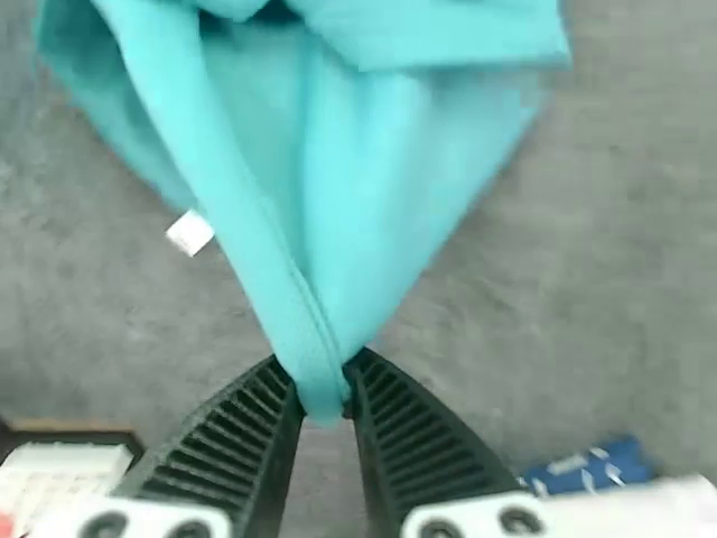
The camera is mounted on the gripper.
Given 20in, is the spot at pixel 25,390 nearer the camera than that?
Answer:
Yep.
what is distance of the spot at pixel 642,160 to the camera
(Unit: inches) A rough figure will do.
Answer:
9
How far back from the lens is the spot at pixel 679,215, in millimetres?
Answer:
236
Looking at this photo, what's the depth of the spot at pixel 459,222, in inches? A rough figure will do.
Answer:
9
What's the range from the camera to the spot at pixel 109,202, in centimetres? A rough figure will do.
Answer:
22
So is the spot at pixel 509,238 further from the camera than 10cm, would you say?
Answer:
Yep.
